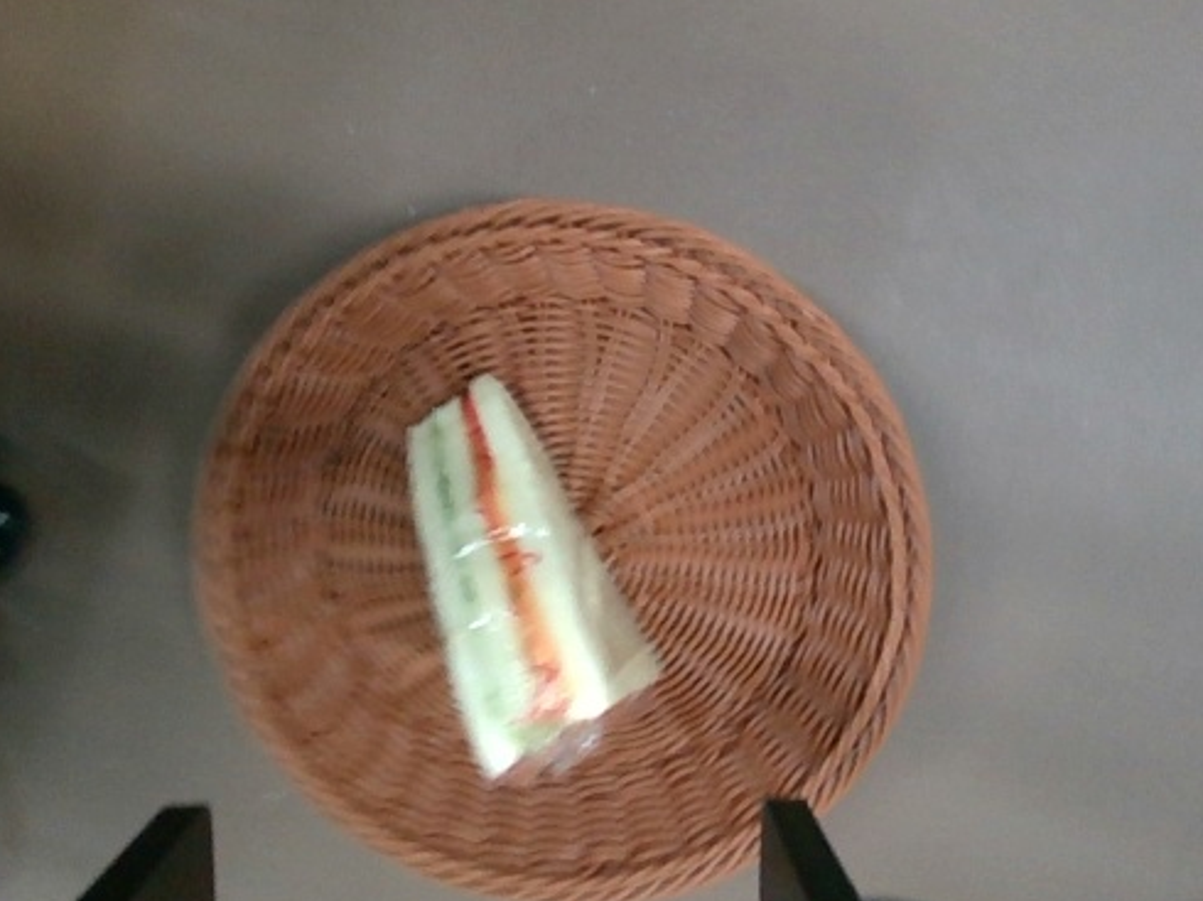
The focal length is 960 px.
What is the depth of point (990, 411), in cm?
41.0
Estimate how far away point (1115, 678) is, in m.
0.431
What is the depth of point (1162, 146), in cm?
38.6
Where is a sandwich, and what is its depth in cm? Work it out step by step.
Location: (514, 585)
Endpoints: (435, 618), (587, 536)
Span in pixels = sqrt((587 - 435)^2 + (618 - 536)^2) = 173 px
True span ≈ 6.5 cm
Depth = focal length * true span / span in pixels = 960 * 6.5 / 173 = 36.1 cm
